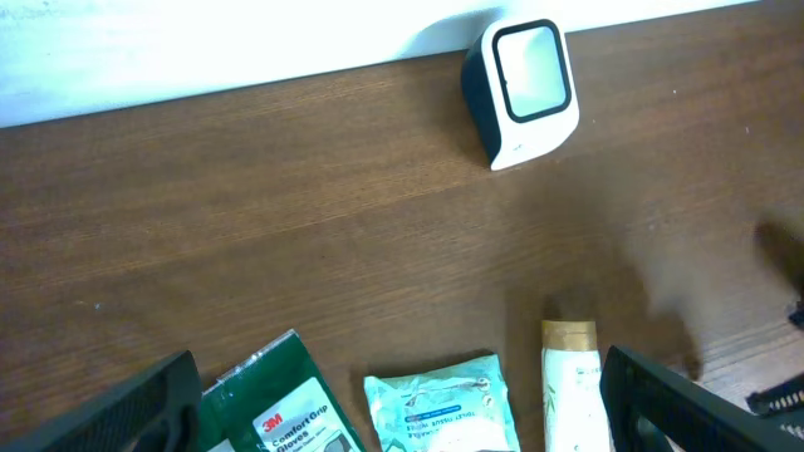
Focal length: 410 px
Estimate the straight-line distance from the gripper tips to the pack @ (440,409). A rough figure will do. Reply in plain English.
Answer: Approximately 27 cm.
I'm aiming for the white tube @ (575,421): left or right from here? Reply in plain English.
Answer: Right!
